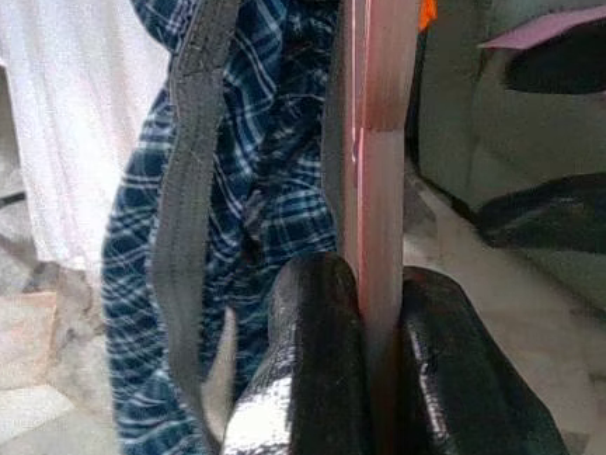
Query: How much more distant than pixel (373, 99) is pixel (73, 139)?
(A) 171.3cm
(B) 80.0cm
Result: (B) 80.0cm
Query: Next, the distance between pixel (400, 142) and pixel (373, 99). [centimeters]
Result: 0.6cm
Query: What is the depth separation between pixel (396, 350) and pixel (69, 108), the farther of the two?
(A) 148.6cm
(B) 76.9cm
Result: (B) 76.9cm
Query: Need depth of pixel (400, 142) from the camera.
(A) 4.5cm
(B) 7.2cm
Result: (B) 7.2cm
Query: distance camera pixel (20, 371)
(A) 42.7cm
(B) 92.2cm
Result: (B) 92.2cm
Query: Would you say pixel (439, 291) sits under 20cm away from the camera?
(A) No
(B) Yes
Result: (B) Yes
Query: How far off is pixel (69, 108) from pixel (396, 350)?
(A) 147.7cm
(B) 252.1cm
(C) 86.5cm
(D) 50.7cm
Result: (C) 86.5cm
